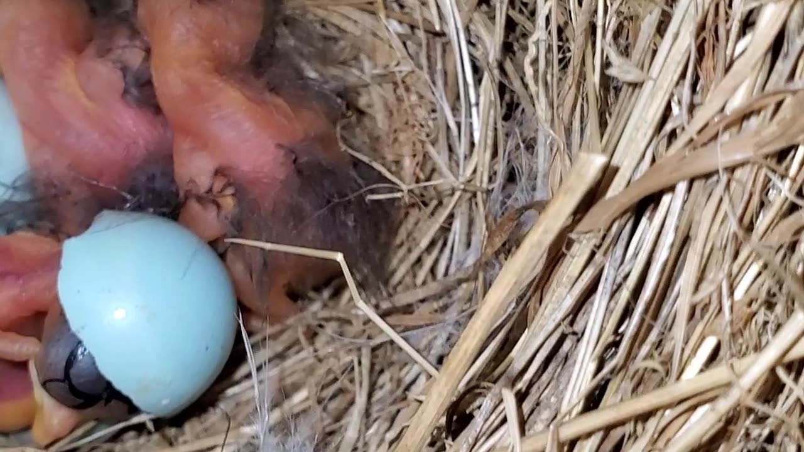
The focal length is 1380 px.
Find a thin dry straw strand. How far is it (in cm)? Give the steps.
Position in the image: (352, 289)
Edges: (226, 239), (436, 371)
Size in the image = √((436 - 226)² + (371 - 239)²) = 248 px
Real size ≈ 2.1 cm
Depth = focal length × real size / size in the image = 1380 × 2.1 / 248 = 11.7 cm
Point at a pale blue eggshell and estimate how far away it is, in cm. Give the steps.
Position in the image: (149, 307)
Edges: (98, 215), (198, 395)
Size in the image = √((198 - 98)² + (395 - 215)²) = 206 px
Real size ≈ 1.7 cm
Depth = focal length × real size / size in the image = 1380 × 1.7 / 206 = 11.4 cm
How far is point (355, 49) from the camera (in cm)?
13.4
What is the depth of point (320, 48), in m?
0.133
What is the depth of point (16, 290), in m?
0.118
